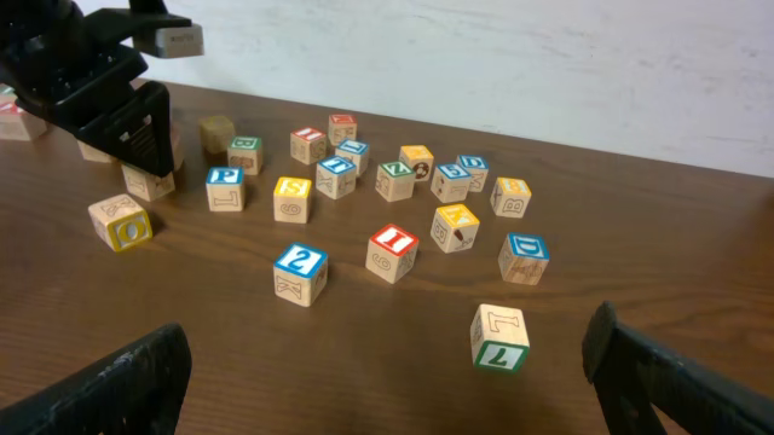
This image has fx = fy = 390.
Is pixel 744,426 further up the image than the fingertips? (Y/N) N
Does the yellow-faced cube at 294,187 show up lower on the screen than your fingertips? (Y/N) N
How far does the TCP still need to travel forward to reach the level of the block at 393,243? 20.3 cm
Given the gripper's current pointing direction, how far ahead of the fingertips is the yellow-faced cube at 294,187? 26.0 cm
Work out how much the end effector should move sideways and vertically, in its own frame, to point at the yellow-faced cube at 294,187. left by 8.2 cm, down by 5.3 cm
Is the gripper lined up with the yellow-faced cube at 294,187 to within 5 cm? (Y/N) N
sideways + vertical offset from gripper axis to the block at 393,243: right by 0.7 cm, down by 7.8 cm
